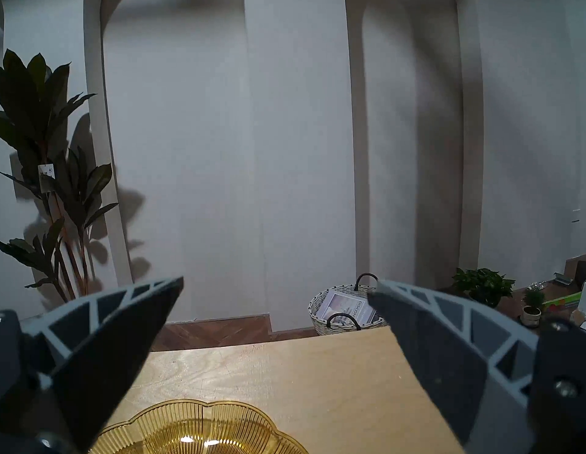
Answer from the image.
Who is nearer to the camera, pixel (65, 164) or pixel (413, 186)?
A. pixel (413, 186)
B. pixel (65, 164)
Answer: B
Estimate depth: pixel (277, 107).
A. 2.5 m
B. 1.4 m
C. 0.4 m
D. 0.8 m
Answer: B
Is pixel (358, 160) nearer the camera than pixel (319, 318) is?
A. No
B. Yes
Answer: A
Say whether pixel (196, 252) is located less than 0.82 m from the camera that shot this.
A. No
B. Yes
Answer: A
From this vantage point, how far off is pixel (117, 12)?
A. 2.6 m
B. 1.3 m
C. 5.3 m
Answer: B
Distance, pixel (117, 12) to pixel (196, 252)?
A. 3.1 m
B. 1.4 m
Answer: B
